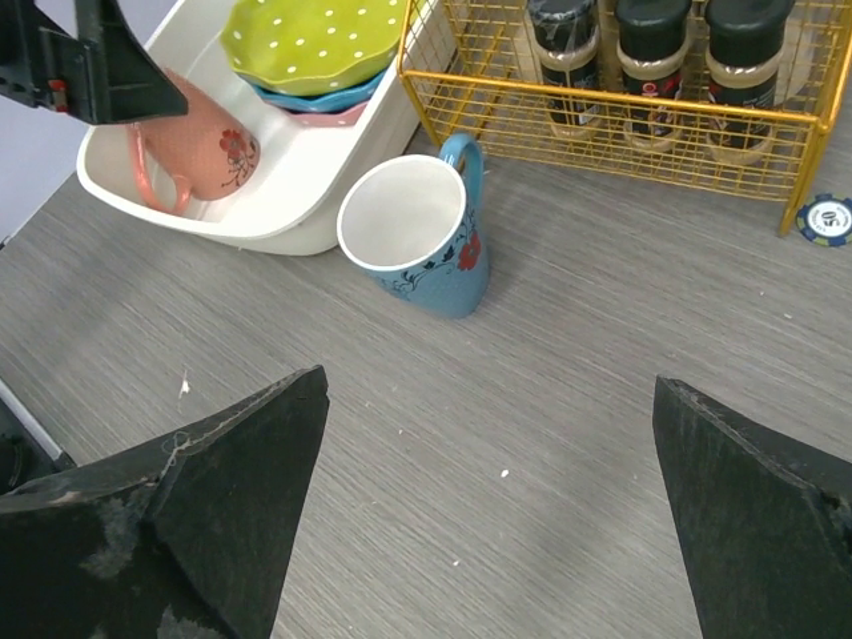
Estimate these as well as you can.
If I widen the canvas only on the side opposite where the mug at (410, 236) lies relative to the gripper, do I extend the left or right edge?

right

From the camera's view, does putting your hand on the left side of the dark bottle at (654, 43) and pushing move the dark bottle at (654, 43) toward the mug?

no

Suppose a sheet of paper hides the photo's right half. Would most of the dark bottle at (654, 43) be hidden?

yes

